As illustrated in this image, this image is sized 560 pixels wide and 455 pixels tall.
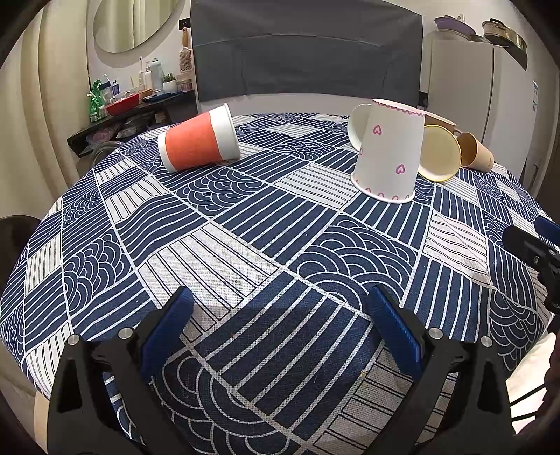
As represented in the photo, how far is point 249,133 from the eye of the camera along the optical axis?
0.357 meters

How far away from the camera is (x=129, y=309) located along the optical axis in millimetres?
106

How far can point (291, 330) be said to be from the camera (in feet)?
0.340

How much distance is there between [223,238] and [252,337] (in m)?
0.079

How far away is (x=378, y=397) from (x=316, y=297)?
2.67 inches

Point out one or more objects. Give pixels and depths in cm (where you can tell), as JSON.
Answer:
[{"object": "cluttered shelf", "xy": [130, 102], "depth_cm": 64.2}, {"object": "orange-banded cup", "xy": [200, 138], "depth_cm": 21.4}, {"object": "tan kraft cup", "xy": [476, 152]}, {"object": "yellow-rimmed white cup", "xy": [439, 154], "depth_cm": 22.0}]

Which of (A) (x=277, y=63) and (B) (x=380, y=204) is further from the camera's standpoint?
(A) (x=277, y=63)

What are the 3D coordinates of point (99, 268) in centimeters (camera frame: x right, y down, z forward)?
(-14.6, 3.4, 12.8)

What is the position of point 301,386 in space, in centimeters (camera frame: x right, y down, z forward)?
(1.0, 7.4, 8.0)

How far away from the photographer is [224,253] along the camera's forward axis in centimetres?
14.4

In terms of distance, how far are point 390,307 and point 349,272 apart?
0.048 metres

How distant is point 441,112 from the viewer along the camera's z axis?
78.0 cm

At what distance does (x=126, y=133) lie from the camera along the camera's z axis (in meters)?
0.707

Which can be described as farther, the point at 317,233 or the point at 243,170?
the point at 243,170

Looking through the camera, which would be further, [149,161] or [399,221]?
[149,161]

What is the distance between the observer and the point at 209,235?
0.159 metres

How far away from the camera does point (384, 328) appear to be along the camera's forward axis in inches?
3.34

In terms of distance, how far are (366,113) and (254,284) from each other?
0.921 feet
